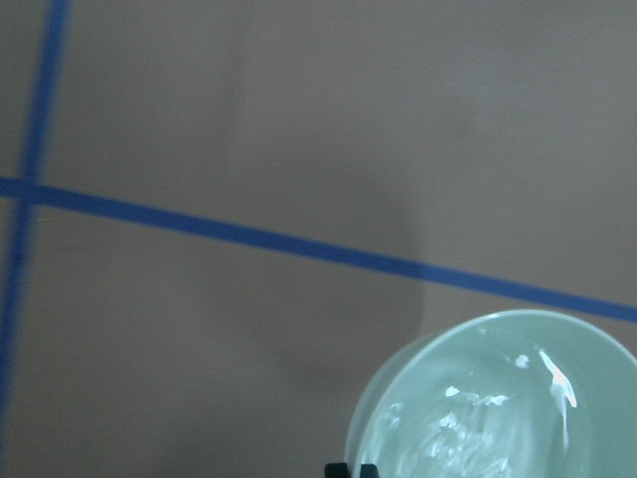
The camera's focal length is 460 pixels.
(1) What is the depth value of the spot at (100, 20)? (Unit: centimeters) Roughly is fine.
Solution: about 23 cm
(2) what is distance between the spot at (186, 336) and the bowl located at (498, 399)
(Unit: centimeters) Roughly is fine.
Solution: about 16 cm
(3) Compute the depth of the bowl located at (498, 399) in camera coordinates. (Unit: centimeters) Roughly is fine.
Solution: about 22 cm
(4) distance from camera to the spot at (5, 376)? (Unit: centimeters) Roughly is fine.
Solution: about 23 cm
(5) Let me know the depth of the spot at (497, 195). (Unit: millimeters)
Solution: about 262 mm
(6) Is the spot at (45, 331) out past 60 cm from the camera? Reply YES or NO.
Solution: NO
